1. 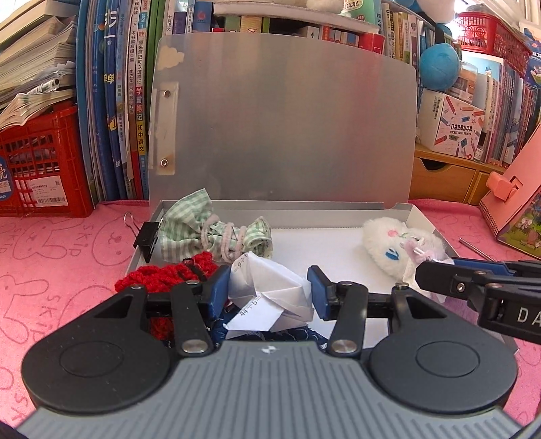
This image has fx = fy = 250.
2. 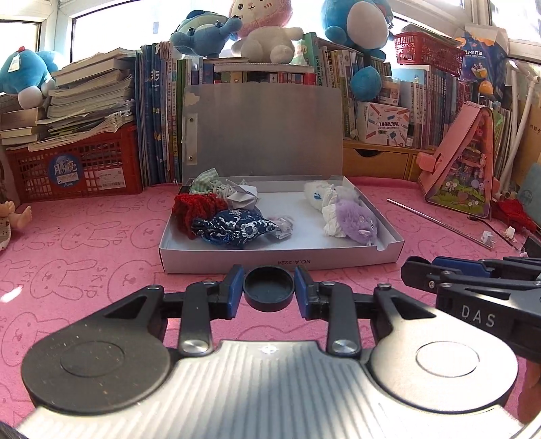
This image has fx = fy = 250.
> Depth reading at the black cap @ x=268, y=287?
Approx. 14.7 cm.
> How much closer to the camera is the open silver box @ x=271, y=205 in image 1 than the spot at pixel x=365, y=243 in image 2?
6.3 cm.
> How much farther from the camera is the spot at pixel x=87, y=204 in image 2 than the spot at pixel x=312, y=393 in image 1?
36.5 cm.
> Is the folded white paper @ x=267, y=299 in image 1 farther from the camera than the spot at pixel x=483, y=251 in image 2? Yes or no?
No.
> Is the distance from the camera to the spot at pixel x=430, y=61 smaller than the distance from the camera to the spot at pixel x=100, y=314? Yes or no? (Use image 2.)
No.
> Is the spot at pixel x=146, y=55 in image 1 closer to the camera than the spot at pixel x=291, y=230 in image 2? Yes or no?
Yes.
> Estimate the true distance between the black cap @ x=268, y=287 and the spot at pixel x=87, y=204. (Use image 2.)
Approx. 45.3 cm.
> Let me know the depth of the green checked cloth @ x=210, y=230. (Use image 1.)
Approx. 20.6 cm.
